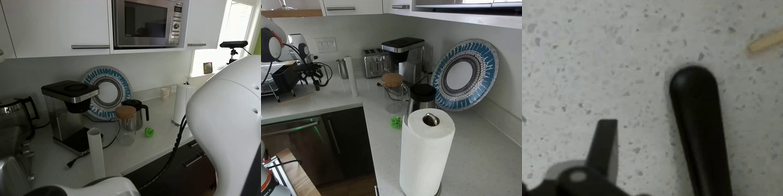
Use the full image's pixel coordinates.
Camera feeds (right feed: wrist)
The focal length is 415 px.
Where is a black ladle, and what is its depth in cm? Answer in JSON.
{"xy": [705, 145], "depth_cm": 21.5}
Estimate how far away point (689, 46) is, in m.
0.206
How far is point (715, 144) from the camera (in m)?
0.216
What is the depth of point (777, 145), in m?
0.230
